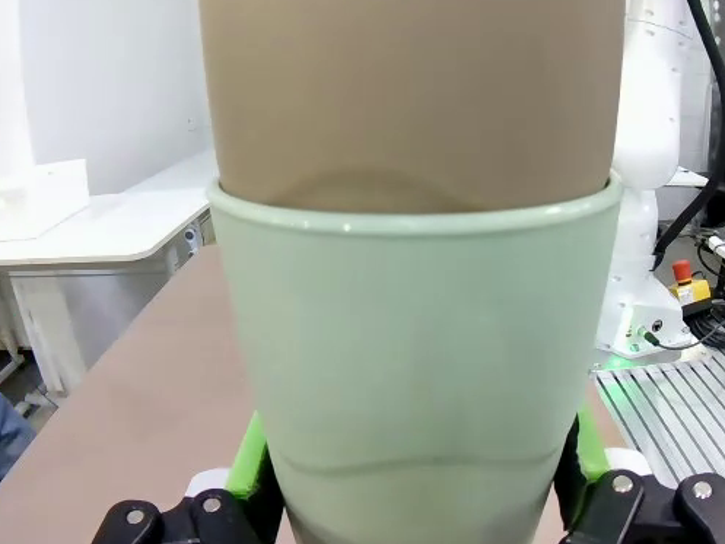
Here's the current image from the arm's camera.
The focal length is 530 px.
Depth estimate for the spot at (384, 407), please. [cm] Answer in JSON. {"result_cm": 8.3}
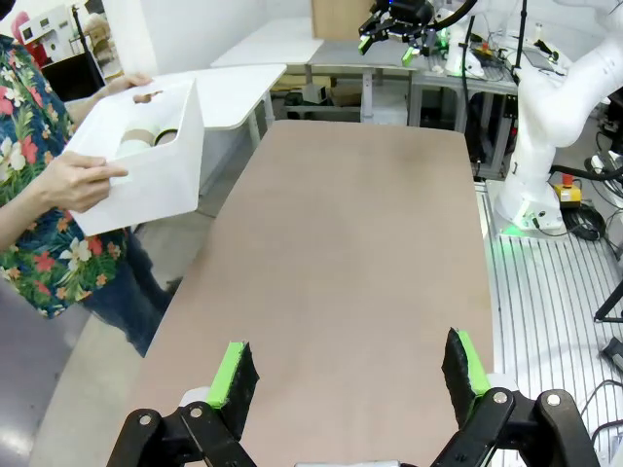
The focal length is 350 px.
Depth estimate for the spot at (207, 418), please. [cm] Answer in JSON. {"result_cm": 9.1}
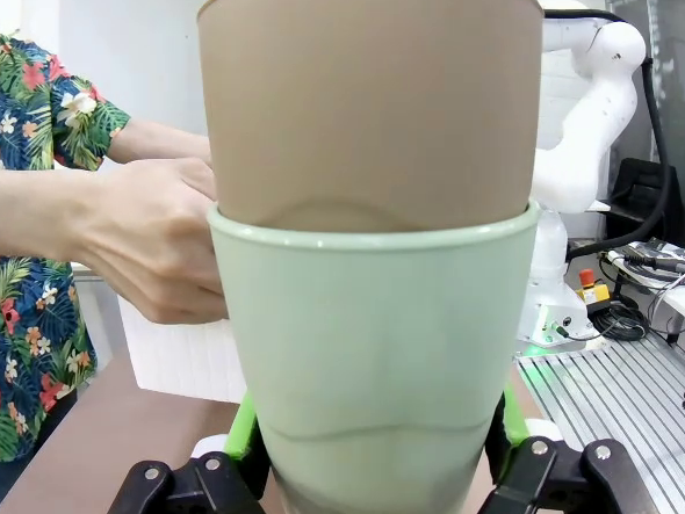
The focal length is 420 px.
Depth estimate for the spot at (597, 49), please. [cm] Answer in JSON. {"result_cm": 65.0}
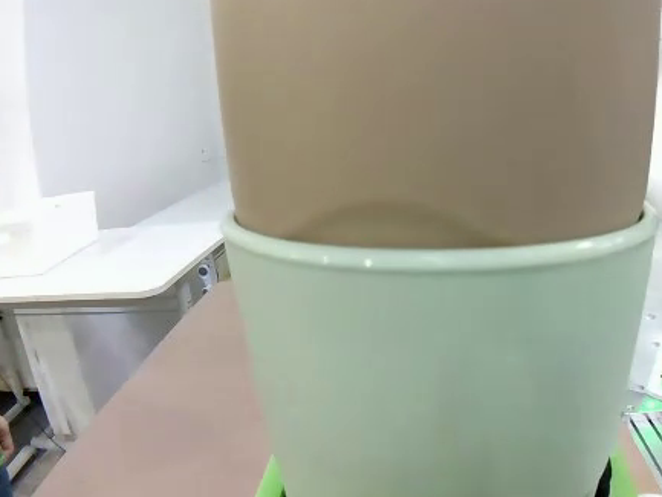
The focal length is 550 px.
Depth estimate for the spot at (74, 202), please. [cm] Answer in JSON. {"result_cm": 144.9}
